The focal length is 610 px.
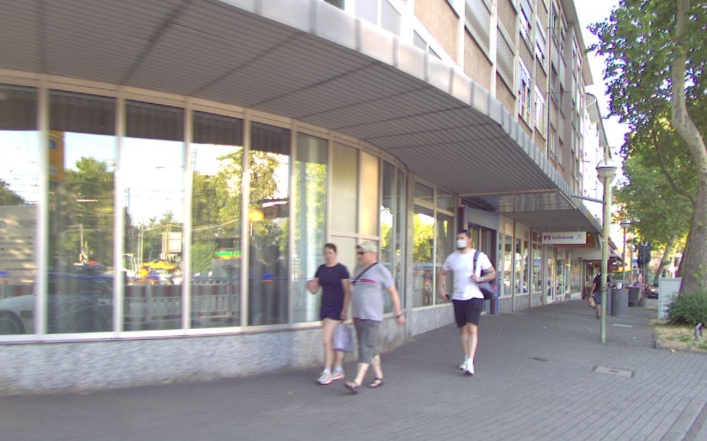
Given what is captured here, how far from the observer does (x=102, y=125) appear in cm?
653

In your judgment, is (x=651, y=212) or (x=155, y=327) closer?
(x=155, y=327)

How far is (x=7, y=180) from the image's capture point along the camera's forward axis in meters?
6.00

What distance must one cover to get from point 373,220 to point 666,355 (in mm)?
6503

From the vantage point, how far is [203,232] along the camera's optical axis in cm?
708

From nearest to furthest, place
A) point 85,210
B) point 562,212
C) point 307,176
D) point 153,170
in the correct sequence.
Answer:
1. point 85,210
2. point 153,170
3. point 307,176
4. point 562,212

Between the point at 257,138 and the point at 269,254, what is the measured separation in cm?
141

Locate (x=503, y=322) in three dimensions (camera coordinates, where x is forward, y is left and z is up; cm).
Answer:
(1502, -361, -240)

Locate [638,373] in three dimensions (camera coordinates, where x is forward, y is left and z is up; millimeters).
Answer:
(9082, -4127, -2165)

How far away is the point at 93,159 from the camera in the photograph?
21.2 ft

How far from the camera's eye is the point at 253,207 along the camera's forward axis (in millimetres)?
7616

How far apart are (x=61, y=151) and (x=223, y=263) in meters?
2.12

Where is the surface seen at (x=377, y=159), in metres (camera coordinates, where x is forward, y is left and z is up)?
(9.41, -0.34, 0.88)

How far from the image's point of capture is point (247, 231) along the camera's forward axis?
7.10 m

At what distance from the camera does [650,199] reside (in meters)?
67.4

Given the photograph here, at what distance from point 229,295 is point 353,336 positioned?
1561 mm

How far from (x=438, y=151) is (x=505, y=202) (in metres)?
7.35

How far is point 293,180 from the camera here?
7667 millimetres

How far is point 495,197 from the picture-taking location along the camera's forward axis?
15.8 meters

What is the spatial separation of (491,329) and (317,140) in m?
6.85

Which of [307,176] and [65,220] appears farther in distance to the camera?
[307,176]

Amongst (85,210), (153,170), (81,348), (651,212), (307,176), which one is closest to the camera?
(81,348)

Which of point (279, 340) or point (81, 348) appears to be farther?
point (279, 340)
